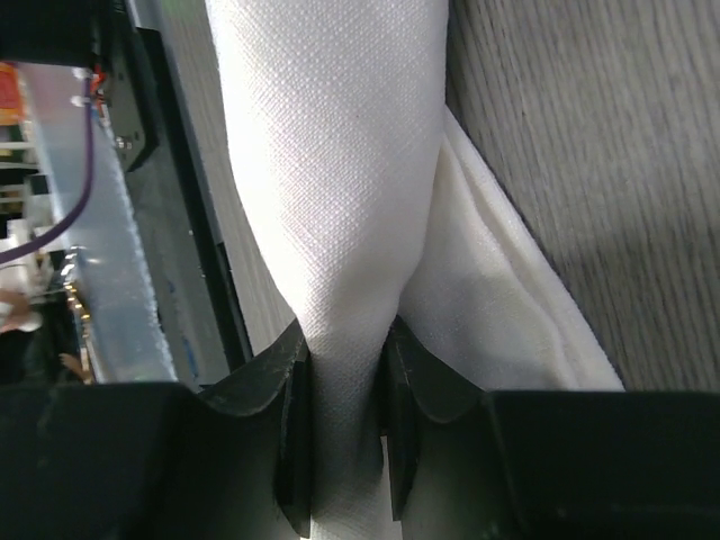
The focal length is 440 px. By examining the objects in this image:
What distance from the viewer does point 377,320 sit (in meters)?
0.11

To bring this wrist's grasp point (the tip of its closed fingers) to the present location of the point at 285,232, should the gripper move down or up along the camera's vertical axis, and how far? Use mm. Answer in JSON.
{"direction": "up", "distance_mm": 27}

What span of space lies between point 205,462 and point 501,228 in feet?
0.30

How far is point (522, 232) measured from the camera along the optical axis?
0.11m

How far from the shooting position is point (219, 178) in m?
0.23

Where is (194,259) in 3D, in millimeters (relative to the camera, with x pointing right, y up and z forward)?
(-107, 7, 279)

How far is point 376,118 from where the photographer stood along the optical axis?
0.10 m

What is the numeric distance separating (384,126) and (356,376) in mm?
60

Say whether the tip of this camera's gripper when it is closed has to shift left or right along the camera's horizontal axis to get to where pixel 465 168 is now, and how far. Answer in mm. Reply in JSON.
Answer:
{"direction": "right", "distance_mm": 30}

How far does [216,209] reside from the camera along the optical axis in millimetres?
243

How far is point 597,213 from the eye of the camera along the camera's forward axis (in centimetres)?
9.4

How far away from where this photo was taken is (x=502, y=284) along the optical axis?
116 mm

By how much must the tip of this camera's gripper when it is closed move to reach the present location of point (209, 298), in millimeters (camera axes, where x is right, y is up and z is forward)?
(-92, 0, 126)

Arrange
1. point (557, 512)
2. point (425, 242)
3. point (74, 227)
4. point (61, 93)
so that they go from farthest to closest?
point (74, 227) > point (61, 93) > point (425, 242) > point (557, 512)

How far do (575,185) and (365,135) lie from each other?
0.05m

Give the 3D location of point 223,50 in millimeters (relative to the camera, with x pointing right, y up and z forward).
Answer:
(-33, 52, 104)

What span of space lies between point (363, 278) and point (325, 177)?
2.5 centimetres

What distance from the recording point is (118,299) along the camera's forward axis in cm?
45.6

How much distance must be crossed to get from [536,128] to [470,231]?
3.0cm

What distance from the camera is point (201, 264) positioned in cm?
27.4

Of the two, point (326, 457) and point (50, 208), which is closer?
point (326, 457)

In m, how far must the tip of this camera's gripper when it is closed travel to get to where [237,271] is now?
0.11

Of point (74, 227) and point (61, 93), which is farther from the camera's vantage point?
point (74, 227)

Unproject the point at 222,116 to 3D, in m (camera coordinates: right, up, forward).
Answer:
(-0.068, 0.075, 0.214)

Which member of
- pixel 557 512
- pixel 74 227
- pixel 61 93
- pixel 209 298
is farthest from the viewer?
pixel 74 227

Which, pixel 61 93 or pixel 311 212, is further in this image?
pixel 61 93
